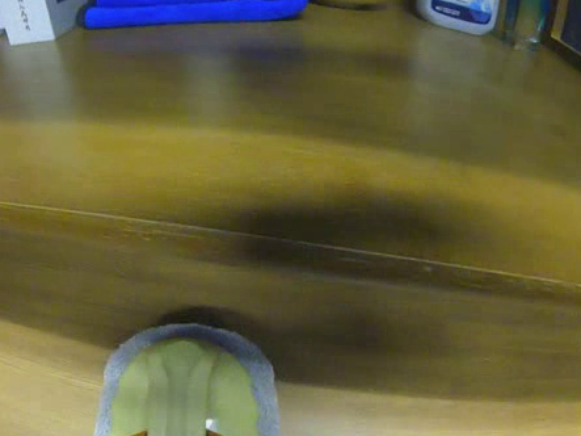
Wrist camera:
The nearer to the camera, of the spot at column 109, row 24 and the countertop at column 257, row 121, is the countertop at column 257, row 121.
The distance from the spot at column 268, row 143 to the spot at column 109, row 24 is 16.9 centimeters.
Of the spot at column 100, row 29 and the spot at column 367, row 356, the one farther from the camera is the spot at column 100, row 29.
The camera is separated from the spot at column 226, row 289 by 22.1 centimeters.
